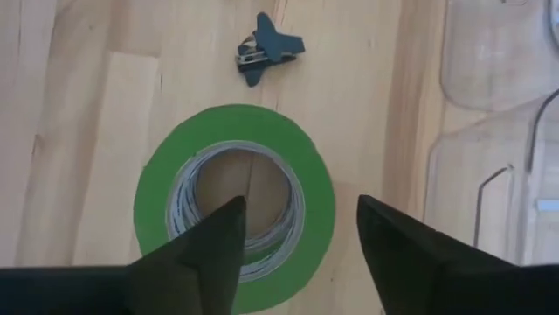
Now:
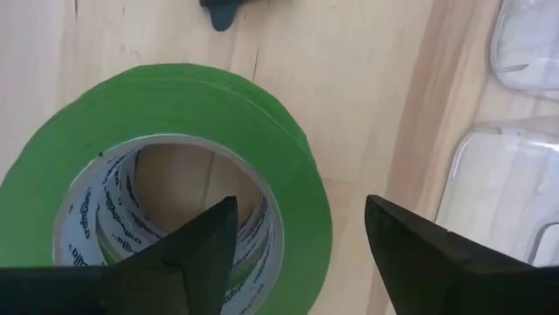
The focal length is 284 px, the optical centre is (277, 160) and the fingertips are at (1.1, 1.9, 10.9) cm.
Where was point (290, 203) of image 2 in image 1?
[307, 180]
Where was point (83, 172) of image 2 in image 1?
[184, 166]
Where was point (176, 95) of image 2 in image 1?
[236, 119]
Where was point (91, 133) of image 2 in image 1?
[189, 143]
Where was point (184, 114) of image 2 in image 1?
[240, 129]
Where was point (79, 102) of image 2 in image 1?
[179, 128]
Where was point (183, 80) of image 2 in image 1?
[240, 111]
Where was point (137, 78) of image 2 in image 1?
[211, 111]
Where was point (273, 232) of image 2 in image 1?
[298, 209]
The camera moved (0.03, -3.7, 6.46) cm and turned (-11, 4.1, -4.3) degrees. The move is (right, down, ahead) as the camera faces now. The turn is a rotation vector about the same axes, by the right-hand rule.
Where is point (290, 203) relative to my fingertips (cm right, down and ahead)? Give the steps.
Same point in image 1: (307, 180)
Lens distortion: small
Without the rotation = (307, 180) rotated by (11, -4.1, 4.3) degrees = (287, 127)
Disparity in y = 127 - 203 = -76 px
Pixels from centre = 127 - 160 = -33 px
Depth = (focal length × move down - pixels from centre × move ahead) / disparity = (284 × (-3.7) - (-33) × 6.46) / (-76) = (-1050.8 - (-213.18)) / (-76) = -837.62 / (-76) = 11.0 cm
Right of the camera = (x - centre x) × depth / focal length = (290 - 277) × 11.0 / 284 = 0.5 cm
Down from the camera = (y - centre y) × depth / focal length = (203 - 160) × 11.0 / 284 = 1.7 cm
Offset = (right, down, depth) - fingertips = (0.5, 1.7, 11.0) - (1.1, 1.9, 10.9) = (-0.6, -0.2, 0.1) cm
Between the fingers? yes
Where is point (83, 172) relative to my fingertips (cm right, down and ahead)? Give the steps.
Same point in image 1: (184, 166)
Lens distortion: small
Without the rotation = (184, 166) rotated by (11, -4.1, 4.3) degrees = (161, 102)
Disparity in x = 161 - 83 = 78 px
Pixels from centre = 161 - 277 = -116 px
Depth = (focal length × move right - pixels from centre × move ahead) / disparity = (284 × 0.03 - (-116) × 6.46) / 78 = (8.52 - (-749.36)) / 78 = 757.88 / 78 = 9.7 cm
Right of the camera = (x - centre x) × depth / focal length = (83 - 277) × 9.7 / 284 = -6.6 cm
Down from the camera = (y - centre y) × depth / focal length = (172 - 160) × 9.7 / 284 = 0.4 cm
Offset = (right, down, depth) - fingertips = (-6.6, 0.4, 9.7) - (1.1, 1.9, 10.9) = (-7.7, -1.5, -1.2) cm
Between the fingers? no
